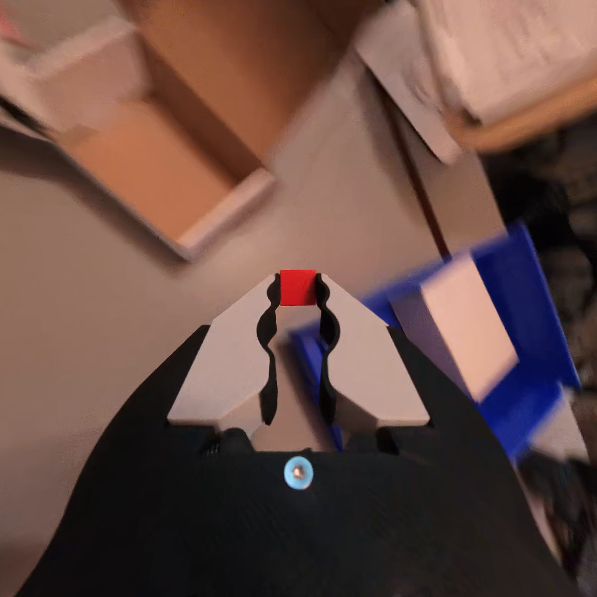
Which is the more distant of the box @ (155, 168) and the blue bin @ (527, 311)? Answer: The blue bin is further.
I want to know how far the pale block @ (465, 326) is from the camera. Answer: It's 30.8 cm away.
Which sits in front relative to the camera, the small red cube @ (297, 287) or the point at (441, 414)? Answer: The point at (441, 414).
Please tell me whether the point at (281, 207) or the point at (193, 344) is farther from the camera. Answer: The farther one is the point at (281, 207).
